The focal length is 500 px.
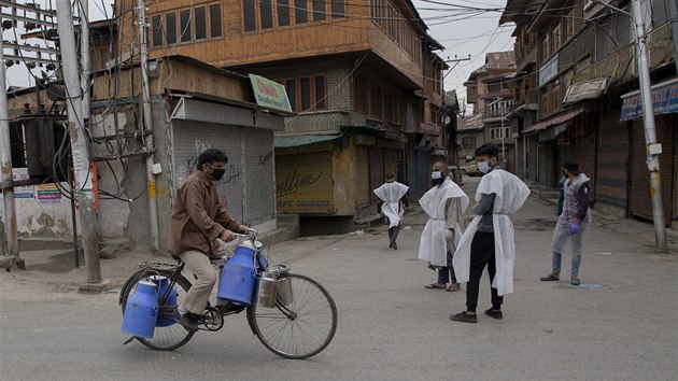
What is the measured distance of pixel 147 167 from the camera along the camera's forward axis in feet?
30.9

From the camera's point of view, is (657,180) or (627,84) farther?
(627,84)

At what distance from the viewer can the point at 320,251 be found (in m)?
12.1

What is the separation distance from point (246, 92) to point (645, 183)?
36.8 ft

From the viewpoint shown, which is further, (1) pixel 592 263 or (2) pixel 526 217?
(2) pixel 526 217

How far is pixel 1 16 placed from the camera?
26.7 ft

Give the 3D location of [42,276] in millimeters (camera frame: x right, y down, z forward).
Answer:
(-4825, 1392, 8109)

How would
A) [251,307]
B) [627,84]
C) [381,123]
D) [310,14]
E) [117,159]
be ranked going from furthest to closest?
1. [381,123]
2. [310,14]
3. [627,84]
4. [117,159]
5. [251,307]

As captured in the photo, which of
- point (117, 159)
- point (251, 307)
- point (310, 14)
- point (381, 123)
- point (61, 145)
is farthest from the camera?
point (381, 123)

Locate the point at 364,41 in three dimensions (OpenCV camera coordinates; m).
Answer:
(0.82, -4.83, 16.14)

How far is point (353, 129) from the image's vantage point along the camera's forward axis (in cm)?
1725

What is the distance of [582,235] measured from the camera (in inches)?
285

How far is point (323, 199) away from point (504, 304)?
11.8m

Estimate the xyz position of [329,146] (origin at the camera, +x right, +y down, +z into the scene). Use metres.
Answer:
(-0.32, -1.51, 17.22)

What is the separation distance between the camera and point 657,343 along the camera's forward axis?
4.54 metres

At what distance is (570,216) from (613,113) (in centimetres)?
1166

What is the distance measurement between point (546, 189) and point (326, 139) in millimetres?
17374

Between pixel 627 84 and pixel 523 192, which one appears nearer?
pixel 523 192

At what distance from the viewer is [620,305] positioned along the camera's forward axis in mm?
5957

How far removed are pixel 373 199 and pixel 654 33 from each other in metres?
11.1

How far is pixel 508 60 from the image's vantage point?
66.4m

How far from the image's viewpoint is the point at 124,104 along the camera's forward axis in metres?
9.47

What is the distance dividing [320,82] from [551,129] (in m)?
13.8
